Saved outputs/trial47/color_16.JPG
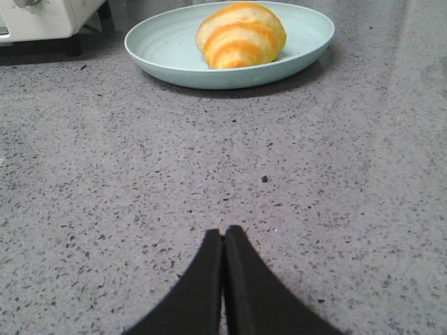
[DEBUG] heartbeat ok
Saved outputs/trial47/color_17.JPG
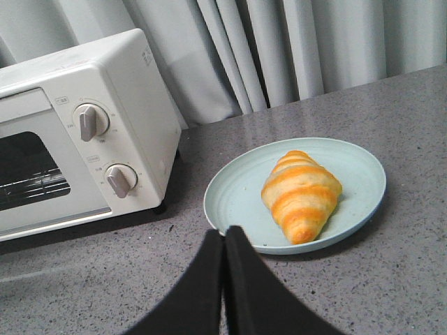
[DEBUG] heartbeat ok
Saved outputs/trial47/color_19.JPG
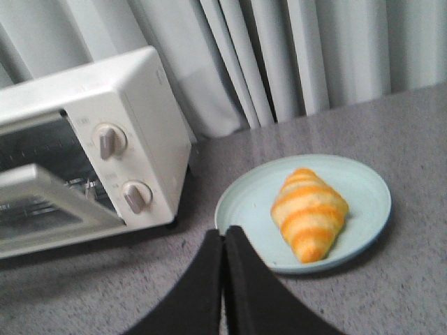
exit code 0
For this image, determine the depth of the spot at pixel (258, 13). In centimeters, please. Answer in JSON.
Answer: {"result_cm": 57.4}
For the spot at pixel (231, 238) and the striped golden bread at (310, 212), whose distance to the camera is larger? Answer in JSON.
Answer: {"result": "striped golden bread at (310, 212)"}
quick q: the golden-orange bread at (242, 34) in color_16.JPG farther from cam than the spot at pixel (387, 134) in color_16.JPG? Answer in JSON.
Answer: {"result": true}
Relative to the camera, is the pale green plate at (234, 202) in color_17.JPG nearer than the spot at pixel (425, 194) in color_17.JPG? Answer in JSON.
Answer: {"result": false}
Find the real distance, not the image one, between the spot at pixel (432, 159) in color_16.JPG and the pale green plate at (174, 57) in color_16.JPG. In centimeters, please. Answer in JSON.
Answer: {"result_cm": 25.3}
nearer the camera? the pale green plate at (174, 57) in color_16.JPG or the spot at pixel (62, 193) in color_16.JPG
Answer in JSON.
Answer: {"result": "spot at pixel (62, 193) in color_16.JPG"}
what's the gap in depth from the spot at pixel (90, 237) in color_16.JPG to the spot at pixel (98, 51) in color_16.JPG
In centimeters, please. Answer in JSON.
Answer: {"result_cm": 21.5}
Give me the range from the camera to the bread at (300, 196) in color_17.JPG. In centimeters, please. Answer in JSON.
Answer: {"result_cm": 33.5}
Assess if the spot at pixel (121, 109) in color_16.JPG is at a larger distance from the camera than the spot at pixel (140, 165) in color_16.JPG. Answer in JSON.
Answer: {"result": true}
